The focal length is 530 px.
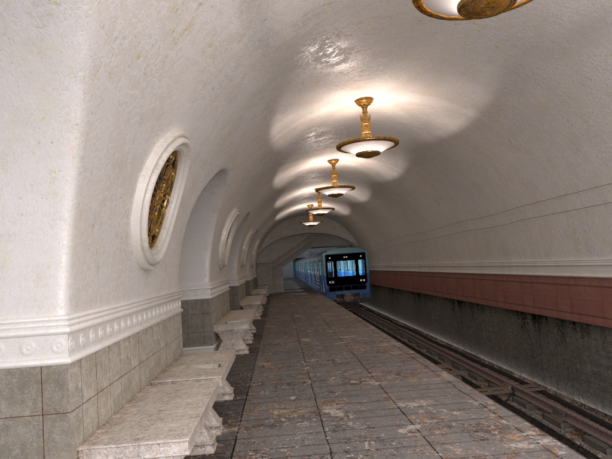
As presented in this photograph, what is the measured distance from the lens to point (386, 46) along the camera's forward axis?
6478 millimetres

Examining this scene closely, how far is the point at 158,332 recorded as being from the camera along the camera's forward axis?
16.4 feet

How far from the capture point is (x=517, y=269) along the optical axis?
9791 millimetres

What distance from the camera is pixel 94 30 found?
252cm

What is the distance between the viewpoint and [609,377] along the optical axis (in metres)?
7.43

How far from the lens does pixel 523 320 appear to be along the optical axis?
9935mm

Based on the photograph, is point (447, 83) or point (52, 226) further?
point (447, 83)

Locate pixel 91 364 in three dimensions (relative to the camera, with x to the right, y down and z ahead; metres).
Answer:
(-1.30, 0.82, 3.20)

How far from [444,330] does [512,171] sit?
7.12 m

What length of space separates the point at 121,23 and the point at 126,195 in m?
1.38

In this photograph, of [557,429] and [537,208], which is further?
[537,208]

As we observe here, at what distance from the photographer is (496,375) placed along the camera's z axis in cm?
955

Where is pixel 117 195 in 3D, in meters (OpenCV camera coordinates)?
(-1.28, -0.23, 3.60)

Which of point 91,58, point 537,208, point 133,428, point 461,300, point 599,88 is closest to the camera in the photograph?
point 91,58

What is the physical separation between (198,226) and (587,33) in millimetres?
6055

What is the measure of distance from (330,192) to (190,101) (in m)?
8.79

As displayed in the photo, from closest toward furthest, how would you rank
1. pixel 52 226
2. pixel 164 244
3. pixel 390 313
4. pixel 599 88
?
pixel 52 226 → pixel 164 244 → pixel 599 88 → pixel 390 313

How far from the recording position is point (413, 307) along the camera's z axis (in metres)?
18.1

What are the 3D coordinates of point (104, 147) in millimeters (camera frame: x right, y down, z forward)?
(-1201, -491, 3166)

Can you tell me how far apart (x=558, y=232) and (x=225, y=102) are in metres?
5.69

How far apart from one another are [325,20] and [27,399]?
4205 millimetres

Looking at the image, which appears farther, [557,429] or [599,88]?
[557,429]

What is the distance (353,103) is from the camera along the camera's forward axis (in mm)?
8661
